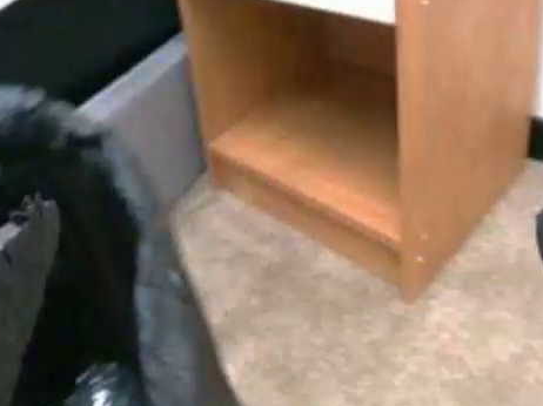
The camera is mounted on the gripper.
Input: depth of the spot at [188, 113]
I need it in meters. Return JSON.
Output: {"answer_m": 0.940}
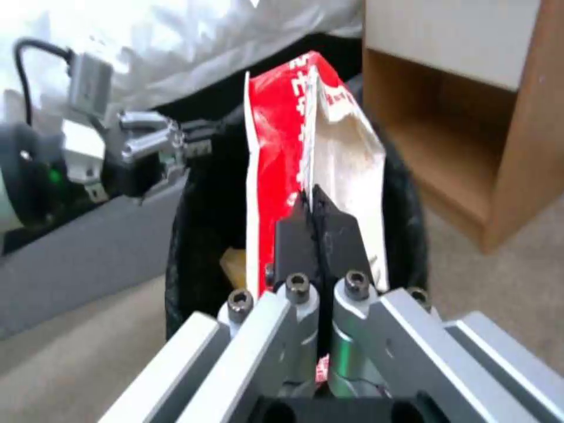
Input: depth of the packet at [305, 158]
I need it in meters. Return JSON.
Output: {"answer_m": 0.141}
